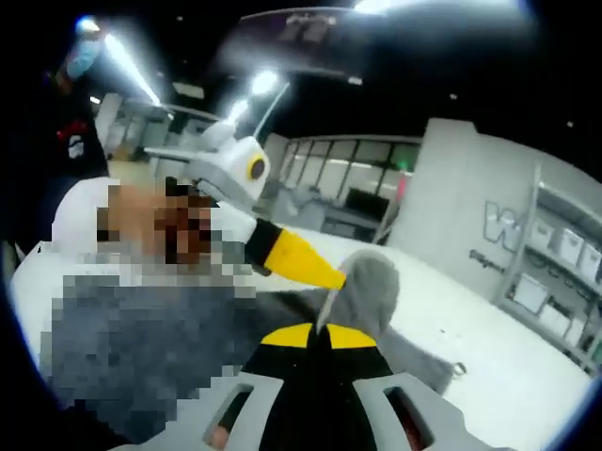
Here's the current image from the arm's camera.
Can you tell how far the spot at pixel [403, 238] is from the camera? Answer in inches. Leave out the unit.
95.4
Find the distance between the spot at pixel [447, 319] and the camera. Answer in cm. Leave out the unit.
30.5
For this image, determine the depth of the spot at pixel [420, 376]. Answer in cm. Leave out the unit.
14.7
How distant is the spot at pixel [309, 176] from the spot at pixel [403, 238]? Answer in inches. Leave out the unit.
136.8
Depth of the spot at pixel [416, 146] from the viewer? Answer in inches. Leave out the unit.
118.4
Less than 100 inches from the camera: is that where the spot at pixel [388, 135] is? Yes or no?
no
